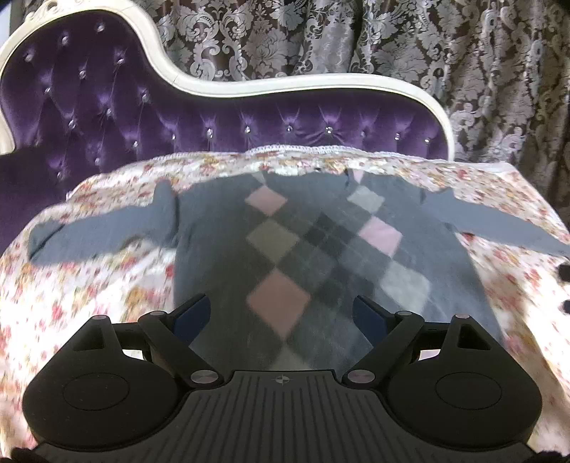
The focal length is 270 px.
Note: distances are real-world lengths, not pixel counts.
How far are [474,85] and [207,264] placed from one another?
2.537 feet

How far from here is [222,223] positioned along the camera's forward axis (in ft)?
1.132

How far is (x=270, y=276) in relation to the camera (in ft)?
0.907

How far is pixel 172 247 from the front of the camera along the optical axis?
30.6 centimetres

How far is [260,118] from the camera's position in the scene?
0.556 meters

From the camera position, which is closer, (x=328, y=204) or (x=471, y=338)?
(x=471, y=338)

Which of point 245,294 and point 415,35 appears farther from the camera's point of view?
point 415,35

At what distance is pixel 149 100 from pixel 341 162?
0.454m

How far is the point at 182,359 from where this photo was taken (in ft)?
0.220

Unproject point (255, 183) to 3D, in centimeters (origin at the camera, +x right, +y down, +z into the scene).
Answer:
(-4.2, -9.1, 43.3)

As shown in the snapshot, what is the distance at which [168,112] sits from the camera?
0.521 metres

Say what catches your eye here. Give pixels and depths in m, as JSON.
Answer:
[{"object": "purple tufted sofa", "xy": [107, 107], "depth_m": 0.458}, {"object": "floral cloth", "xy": [107, 285], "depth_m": 0.258}, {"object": "small grey sweater", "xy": [214, 242], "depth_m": 0.314}]

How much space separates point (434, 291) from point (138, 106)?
0.658m

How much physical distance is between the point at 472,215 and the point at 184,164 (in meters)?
0.548

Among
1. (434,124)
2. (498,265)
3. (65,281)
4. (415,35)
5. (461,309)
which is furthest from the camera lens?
(434,124)

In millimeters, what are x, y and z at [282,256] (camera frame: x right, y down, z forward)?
(1, 22, 300)

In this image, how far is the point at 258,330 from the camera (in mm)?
226

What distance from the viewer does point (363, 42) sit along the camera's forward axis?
444 mm
